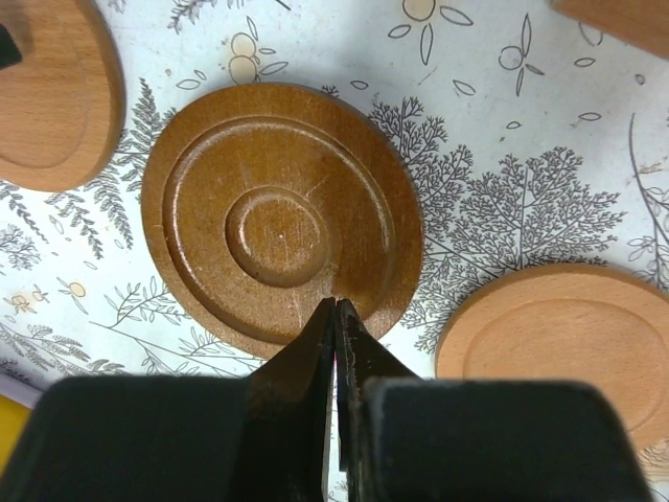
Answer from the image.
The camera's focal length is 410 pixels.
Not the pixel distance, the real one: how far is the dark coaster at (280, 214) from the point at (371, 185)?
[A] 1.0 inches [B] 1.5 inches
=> [B] 1.5 inches
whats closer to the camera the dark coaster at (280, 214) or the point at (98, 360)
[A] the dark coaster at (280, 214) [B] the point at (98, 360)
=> [A] the dark coaster at (280, 214)
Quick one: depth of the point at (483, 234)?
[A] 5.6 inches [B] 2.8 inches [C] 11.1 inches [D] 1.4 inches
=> [A] 5.6 inches
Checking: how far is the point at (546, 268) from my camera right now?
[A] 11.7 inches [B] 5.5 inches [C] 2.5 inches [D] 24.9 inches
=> [B] 5.5 inches
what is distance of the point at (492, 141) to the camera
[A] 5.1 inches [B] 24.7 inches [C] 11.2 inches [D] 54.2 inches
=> [A] 5.1 inches
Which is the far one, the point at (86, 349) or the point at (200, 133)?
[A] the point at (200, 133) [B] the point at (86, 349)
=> [B] the point at (86, 349)
